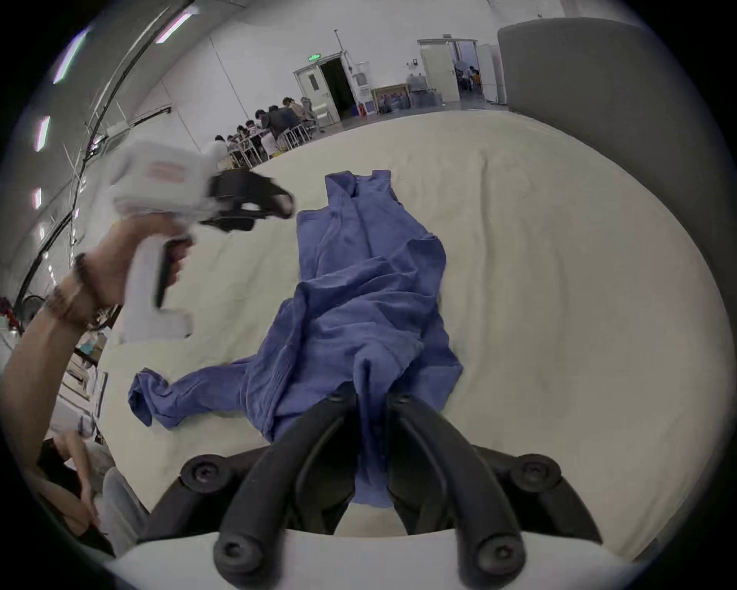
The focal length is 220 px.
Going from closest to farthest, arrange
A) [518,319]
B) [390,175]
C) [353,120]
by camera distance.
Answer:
1. [518,319]
2. [390,175]
3. [353,120]

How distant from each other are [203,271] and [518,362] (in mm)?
550

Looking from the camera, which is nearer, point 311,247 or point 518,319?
point 518,319

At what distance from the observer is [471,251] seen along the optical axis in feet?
0.719

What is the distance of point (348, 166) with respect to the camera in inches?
19.31

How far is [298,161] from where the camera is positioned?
72.5cm

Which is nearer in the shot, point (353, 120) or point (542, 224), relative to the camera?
point (542, 224)

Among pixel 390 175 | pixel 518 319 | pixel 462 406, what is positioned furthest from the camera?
pixel 390 175

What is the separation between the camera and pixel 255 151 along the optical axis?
3.920 metres

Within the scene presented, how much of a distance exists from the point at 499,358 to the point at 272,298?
257 millimetres

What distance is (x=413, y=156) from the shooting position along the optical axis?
0.429 metres

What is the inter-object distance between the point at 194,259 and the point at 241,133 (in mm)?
6430

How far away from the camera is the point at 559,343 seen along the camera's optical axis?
5.36 inches

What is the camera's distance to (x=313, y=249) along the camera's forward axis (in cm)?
28.3

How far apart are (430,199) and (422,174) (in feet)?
0.320

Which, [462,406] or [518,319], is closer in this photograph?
[462,406]

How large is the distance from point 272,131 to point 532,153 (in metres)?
4.843

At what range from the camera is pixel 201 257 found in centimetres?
44.4

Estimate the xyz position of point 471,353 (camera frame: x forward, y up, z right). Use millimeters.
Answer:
(158, -47, 83)

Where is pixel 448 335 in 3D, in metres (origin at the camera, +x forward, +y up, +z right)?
(0.174, -0.033, 0.067)

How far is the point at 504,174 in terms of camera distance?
30.4 centimetres

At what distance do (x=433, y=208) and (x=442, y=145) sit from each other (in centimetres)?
32.5

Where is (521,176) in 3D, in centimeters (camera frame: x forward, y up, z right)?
(28.9, 21.1, 27.2)
